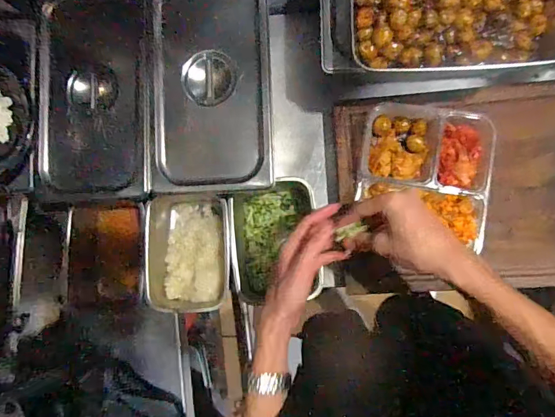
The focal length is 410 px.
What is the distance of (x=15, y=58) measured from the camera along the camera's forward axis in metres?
0.59

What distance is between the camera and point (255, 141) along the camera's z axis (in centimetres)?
56.0

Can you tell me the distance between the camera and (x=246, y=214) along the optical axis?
2.283ft

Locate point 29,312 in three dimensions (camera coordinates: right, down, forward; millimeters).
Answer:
(-375, 157, 630)

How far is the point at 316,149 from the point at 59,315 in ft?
1.64

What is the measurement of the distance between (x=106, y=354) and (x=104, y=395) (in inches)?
2.50

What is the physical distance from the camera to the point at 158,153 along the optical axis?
57.8 centimetres

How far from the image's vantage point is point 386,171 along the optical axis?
0.62 metres

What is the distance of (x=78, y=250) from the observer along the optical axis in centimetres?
68.2

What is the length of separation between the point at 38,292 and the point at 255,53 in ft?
1.60

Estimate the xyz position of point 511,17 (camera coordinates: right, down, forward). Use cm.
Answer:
(28.7, -23.4, 49.7)

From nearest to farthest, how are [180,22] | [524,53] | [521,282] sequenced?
[524,53]
[180,22]
[521,282]

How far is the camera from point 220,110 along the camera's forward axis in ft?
1.89

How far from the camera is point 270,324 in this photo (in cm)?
47.1

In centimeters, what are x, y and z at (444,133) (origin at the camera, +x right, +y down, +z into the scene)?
(24.8, -11.3, 61.0)

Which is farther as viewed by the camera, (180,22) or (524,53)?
(180,22)

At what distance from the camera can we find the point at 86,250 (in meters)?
0.69

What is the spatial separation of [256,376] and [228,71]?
39.4 cm

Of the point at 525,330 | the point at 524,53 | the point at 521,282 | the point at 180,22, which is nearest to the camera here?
the point at 525,330

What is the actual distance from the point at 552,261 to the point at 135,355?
0.70m

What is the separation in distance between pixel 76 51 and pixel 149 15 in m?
0.12

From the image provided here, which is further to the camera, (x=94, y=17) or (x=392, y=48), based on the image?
(x=94, y=17)
